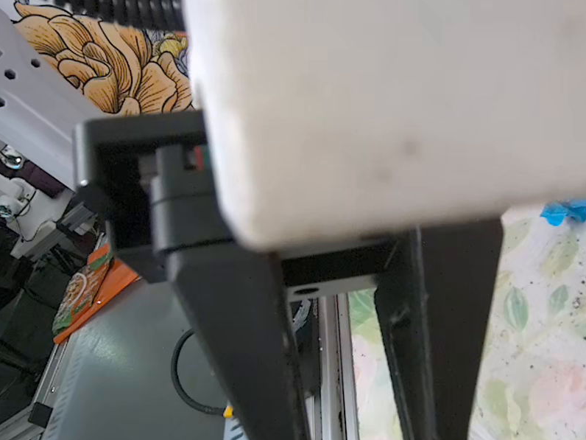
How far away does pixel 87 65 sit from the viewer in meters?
0.698

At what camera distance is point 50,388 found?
33.46 inches

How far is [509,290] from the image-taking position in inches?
14.27

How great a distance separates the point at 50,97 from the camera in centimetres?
37.4

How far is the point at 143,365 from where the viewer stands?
690mm

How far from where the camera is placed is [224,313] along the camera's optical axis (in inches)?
3.78

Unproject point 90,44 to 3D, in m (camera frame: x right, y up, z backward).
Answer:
(-0.242, 0.201, -0.691)

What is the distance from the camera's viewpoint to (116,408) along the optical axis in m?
0.670

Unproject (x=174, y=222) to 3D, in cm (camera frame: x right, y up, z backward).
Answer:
(-2.1, -0.1, -9.8)

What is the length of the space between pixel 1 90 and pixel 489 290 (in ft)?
1.160

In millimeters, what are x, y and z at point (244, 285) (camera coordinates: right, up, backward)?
(-8, -12, -95)

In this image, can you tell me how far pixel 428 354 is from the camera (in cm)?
9.7

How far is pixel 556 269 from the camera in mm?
344
